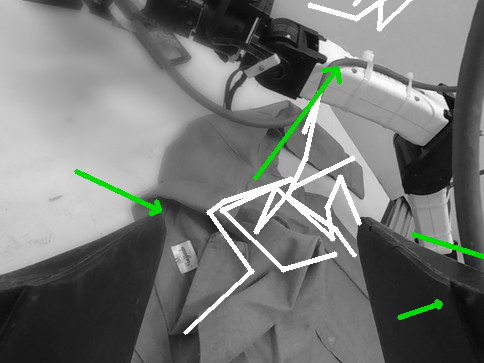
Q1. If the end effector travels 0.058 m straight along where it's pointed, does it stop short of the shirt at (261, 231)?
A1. yes

